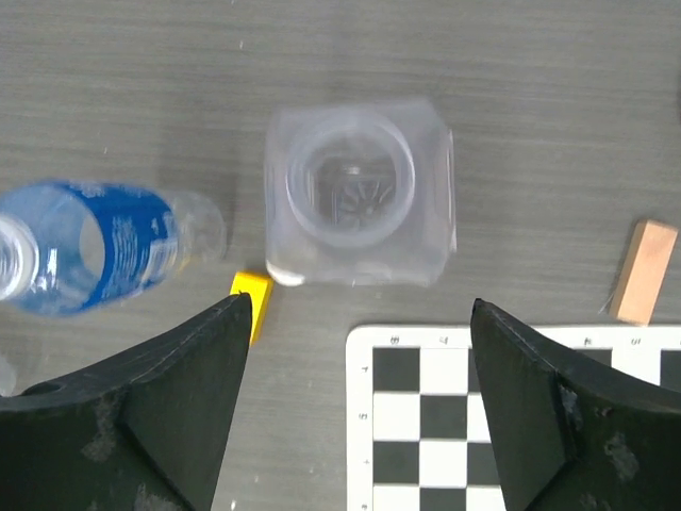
Looking at this photo, is point column 617, row 273 or point column 220, row 346 farther from where the picture was taken?
Answer: point column 617, row 273
Estimate depth: point column 95, row 394. Answer in inches. No need to be exact.
Answer: ~3 in
Need depth of point column 210, row 379 from the camera. Answer in inches. No need to be exact.
Answer: ~5 in
Tell me the distance between the camera and point column 634, row 362. Answer in inches. No need to be exact.
Answer: ~13 in
Could you work out the distance between point column 210, row 379 and point column 601, row 126? Answer in inches. No need to be exact.
Answer: ~14 in
